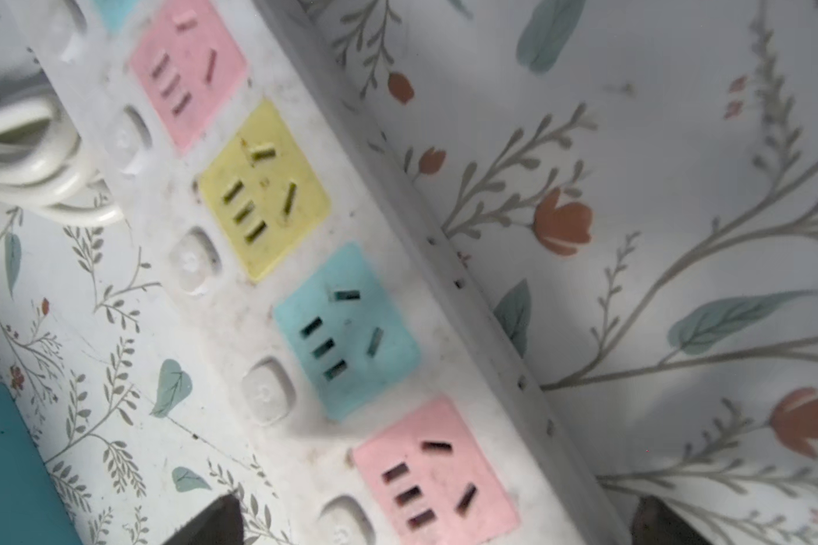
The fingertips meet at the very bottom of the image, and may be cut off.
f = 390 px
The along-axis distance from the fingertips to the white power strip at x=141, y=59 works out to seven centimetres.
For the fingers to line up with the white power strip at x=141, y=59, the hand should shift eight centimetres left.
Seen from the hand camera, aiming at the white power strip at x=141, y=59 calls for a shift up.
